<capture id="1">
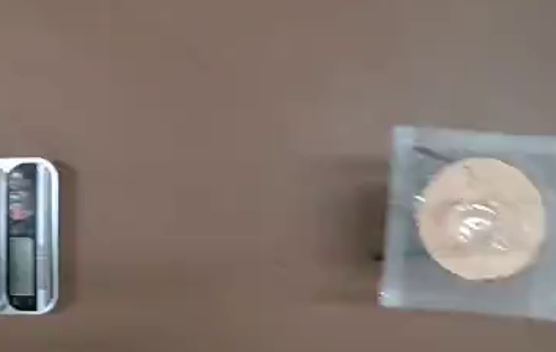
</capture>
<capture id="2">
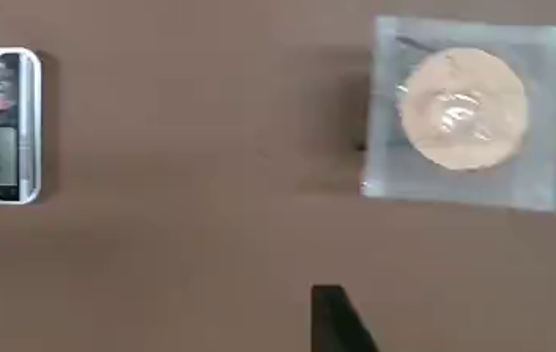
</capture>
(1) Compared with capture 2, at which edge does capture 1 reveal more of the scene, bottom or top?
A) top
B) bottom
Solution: A
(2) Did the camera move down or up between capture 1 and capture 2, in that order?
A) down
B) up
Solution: A
